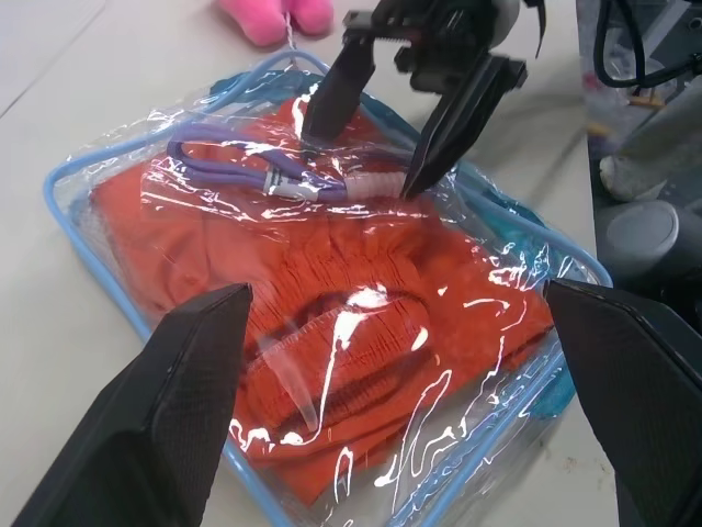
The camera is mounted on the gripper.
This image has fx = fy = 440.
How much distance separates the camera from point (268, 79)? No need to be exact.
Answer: around 29 centimeters
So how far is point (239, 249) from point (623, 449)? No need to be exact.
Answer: around 17 centimeters
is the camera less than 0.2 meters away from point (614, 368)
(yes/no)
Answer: yes
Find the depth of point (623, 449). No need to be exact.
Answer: around 7 centimeters
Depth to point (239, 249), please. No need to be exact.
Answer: around 21 centimeters
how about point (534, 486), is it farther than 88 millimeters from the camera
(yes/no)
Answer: yes
